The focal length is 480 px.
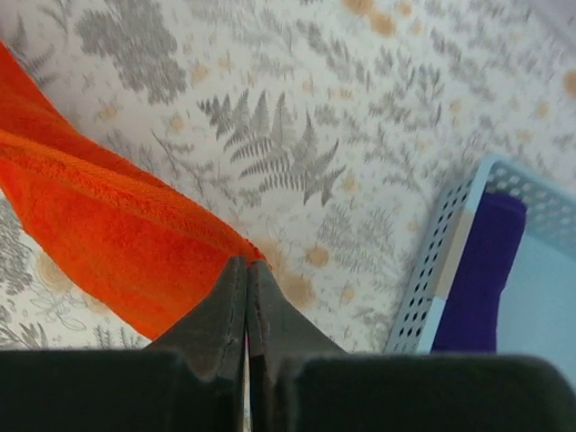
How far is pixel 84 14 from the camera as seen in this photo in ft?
1.44

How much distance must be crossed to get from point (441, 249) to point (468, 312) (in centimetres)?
6.1

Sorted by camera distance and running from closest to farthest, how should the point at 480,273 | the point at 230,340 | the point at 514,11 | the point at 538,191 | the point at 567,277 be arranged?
the point at 230,340 → the point at 480,273 → the point at 538,191 → the point at 567,277 → the point at 514,11

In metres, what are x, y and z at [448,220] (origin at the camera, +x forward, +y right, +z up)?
(0.457, 0.148, -0.004)

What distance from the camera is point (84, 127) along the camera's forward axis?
0.42 metres

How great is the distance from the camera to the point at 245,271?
0.13 meters

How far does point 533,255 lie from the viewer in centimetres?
52.6

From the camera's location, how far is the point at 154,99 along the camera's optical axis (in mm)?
443

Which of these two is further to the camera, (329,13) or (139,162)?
(329,13)

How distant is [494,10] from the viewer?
0.59m

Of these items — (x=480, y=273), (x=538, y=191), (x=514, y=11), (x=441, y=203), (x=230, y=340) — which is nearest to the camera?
(x=230, y=340)

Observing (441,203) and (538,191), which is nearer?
(538,191)

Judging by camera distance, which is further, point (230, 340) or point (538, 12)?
point (538, 12)

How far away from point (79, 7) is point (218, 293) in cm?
43.6

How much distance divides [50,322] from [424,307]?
315mm

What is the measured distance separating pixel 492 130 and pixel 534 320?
0.676 ft

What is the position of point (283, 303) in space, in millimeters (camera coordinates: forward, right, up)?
(103, -1, -19)

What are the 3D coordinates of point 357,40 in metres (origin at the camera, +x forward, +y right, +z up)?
(0.522, 0.074, 0.189)

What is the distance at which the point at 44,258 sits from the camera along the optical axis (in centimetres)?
38.9

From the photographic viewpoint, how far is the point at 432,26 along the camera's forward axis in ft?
1.82

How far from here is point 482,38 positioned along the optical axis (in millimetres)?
572

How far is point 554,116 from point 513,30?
4.44 inches

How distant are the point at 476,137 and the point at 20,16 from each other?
47.8 centimetres
